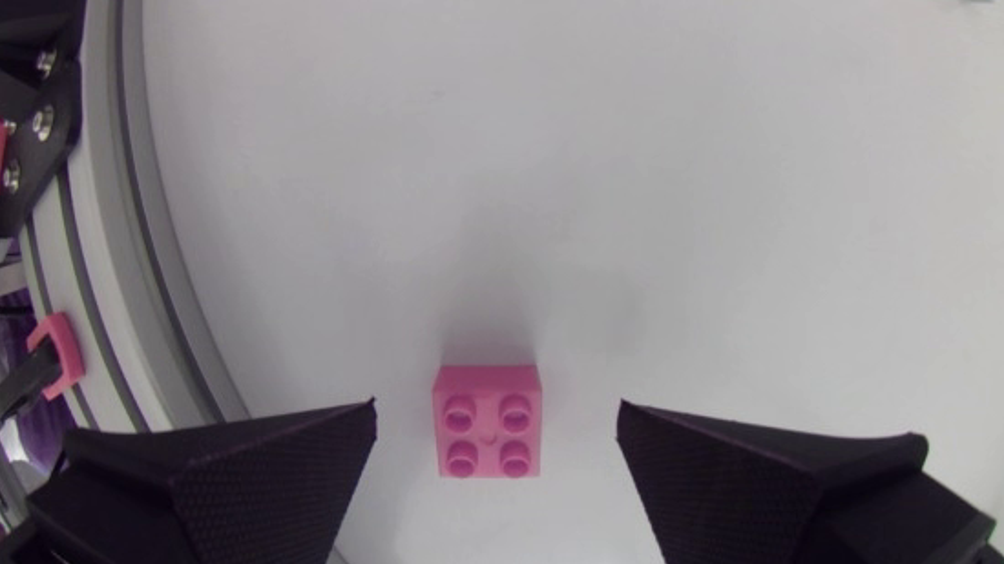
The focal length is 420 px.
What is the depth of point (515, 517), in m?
0.150
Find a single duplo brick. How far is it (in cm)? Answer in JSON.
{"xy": [488, 422], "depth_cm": 11.6}
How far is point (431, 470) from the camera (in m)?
0.144
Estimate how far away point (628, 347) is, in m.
0.133
